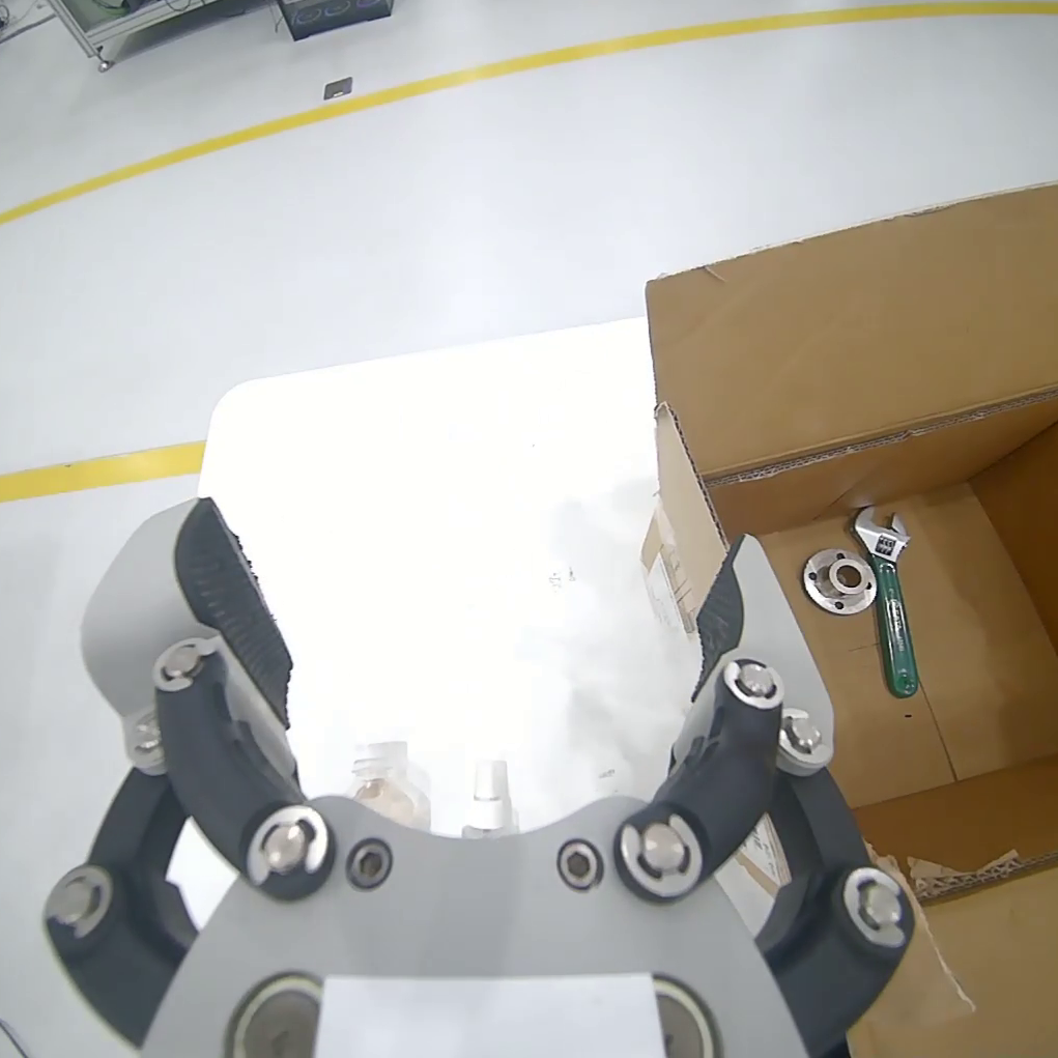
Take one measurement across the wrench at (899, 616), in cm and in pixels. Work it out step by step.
Actual size ~ 13.6 cm
Endpoints: (880, 525), (916, 692)
Size in the image = sqrt((916 - 880)**2 + (692 - 525)**2) = 171 px
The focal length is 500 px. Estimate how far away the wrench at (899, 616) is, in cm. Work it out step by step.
Distance = focal length * actual size / size in the image = 500 * 13.6 / 171 = 39.8 cm
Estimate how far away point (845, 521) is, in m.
0.42
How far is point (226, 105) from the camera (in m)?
1.93
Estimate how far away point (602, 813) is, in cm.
6.3
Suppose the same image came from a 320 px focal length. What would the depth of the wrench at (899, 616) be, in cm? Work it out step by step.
Distance = focal length * actual size / size in the image = 320 * 13.6 / 171 = 25.5 cm
